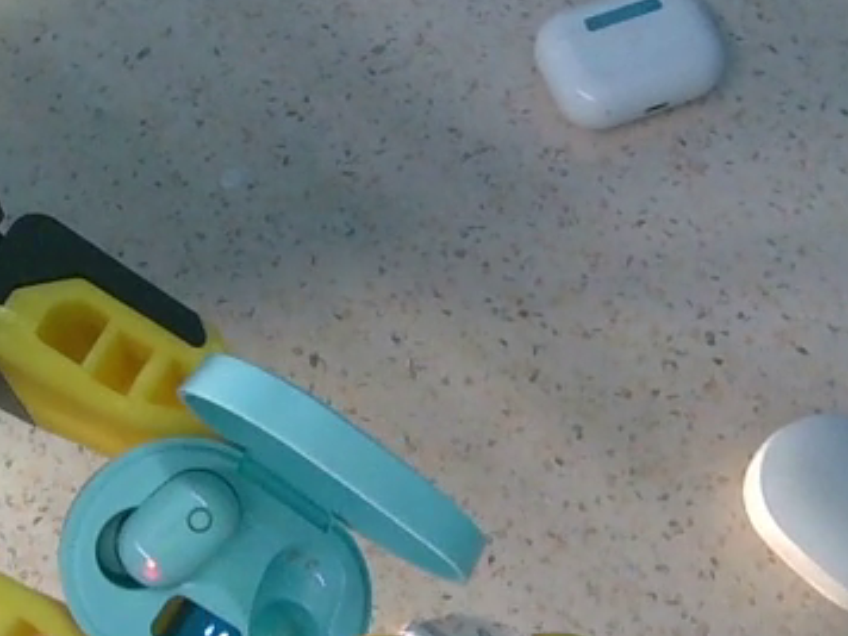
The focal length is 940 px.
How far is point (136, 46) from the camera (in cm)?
33.7
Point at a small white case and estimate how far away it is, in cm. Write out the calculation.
Pixel: (625, 55)
Edges: (548, 82), (715, 26)
Size in the image = √((715 - 548)² + (82 - 26)²) = 176 px
Actual size ≈ 5.9 cm
Distance from the camera = focal length · actual size / size in the image = 940 · 5.9 / 176 = 31.5 cm
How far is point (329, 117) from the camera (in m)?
0.32
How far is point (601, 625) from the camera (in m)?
0.26
